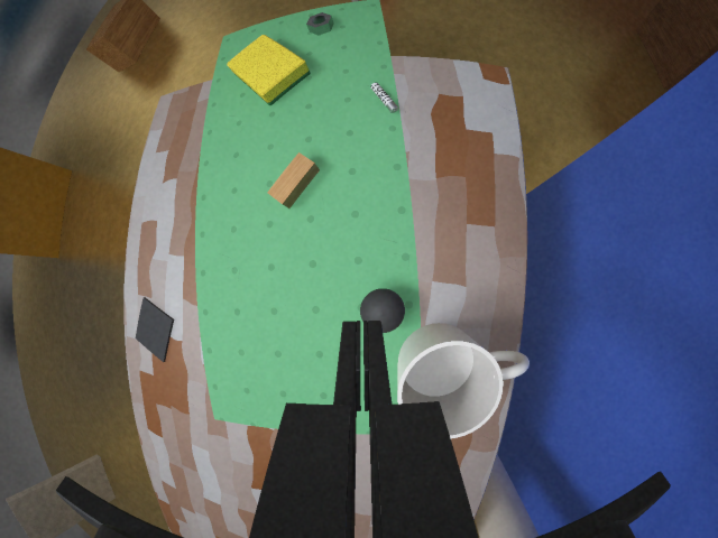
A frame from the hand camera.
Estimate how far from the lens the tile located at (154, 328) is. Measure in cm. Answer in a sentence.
Seen from the camera, the tile located at (154, 328) lies at a depth of 31.7 centimetres.
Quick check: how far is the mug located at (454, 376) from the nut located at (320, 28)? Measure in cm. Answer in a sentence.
A straight line from the mug located at (454, 376) to the nut located at (320, 28) would be 46.0 centimetres long.
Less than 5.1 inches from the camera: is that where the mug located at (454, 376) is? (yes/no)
no
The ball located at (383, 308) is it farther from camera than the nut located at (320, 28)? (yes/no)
no
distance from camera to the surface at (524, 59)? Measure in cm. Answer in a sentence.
The depth of the surface at (524, 59) is 103.5 centimetres.
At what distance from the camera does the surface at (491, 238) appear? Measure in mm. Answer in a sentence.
The surface at (491, 238) is at a depth of 270 millimetres.
